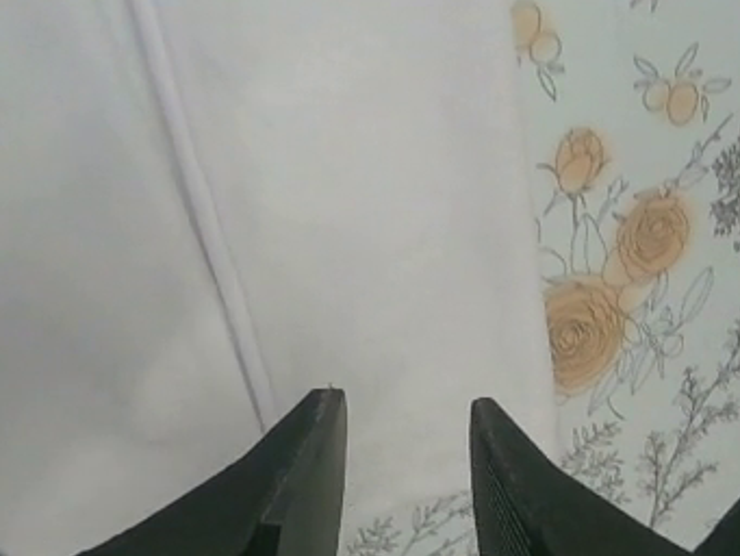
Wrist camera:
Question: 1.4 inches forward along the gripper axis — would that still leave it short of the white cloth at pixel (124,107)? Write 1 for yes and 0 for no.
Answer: 1

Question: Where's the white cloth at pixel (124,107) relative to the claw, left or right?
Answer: left

